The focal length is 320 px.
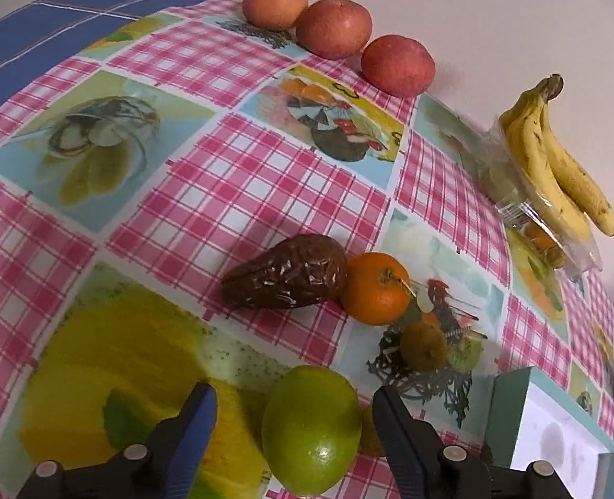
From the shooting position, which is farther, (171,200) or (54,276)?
(171,200)

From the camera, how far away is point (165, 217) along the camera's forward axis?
149mm

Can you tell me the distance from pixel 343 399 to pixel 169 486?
0.069 m

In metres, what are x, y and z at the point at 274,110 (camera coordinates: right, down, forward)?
(-0.022, -0.101, 0.216)

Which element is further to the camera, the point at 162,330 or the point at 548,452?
the point at 548,452

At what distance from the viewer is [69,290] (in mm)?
113

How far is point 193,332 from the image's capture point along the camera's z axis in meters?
0.128

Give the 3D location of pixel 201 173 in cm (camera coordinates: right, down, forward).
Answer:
(-5.8, -4.4, 16.9)

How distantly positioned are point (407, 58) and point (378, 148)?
0.427 ft

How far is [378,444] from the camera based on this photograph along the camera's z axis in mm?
120

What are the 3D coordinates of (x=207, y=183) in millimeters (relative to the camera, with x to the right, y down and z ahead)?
(-53, -37, 167)

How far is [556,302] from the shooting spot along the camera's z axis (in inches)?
10.25

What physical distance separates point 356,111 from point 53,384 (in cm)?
27.7

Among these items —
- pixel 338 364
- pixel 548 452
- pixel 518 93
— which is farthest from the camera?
pixel 518 93

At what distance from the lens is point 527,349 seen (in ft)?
0.679

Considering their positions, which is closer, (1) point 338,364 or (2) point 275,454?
(2) point 275,454

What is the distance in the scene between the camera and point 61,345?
3.99 inches

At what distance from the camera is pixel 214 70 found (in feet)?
0.718

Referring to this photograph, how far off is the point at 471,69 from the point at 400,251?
31.0 cm

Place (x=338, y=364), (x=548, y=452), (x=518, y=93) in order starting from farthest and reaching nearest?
(x=518, y=93)
(x=548, y=452)
(x=338, y=364)

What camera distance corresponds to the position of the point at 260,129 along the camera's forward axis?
0.202 metres

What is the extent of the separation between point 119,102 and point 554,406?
0.395 m

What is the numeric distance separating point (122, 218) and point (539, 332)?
31.5 centimetres
